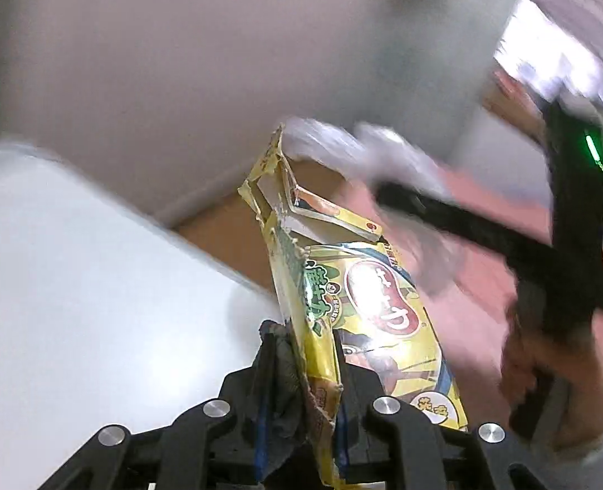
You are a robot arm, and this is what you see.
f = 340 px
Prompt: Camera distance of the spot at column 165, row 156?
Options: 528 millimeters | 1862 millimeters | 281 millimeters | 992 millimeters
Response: 992 millimeters

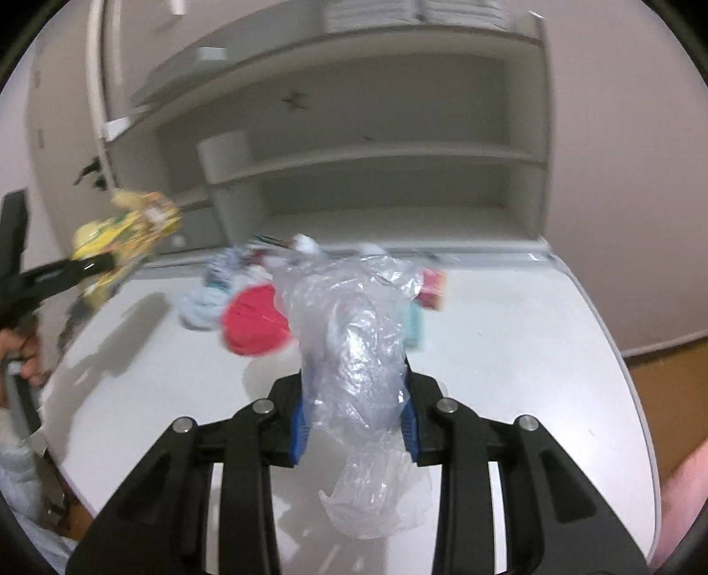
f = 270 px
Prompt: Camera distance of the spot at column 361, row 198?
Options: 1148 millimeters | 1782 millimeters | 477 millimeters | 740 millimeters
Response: 477 millimeters

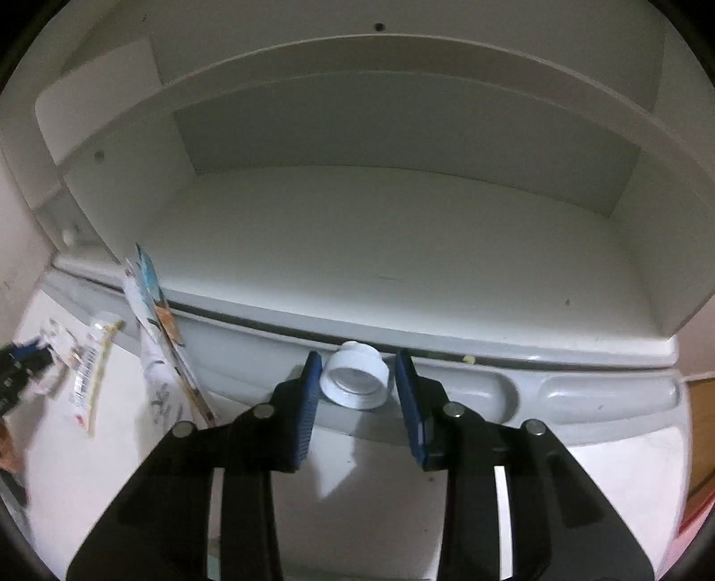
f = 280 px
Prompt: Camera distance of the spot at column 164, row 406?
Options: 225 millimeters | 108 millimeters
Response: 108 millimeters

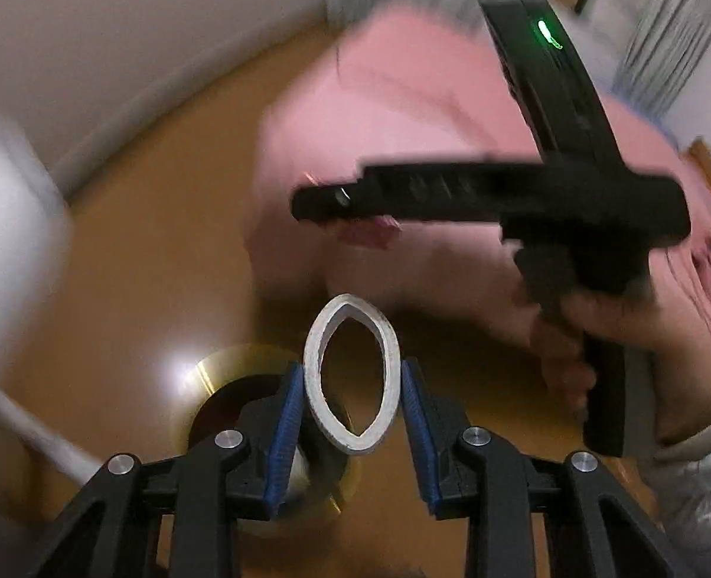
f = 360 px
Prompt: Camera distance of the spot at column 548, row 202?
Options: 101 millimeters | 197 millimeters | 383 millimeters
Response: 101 millimeters

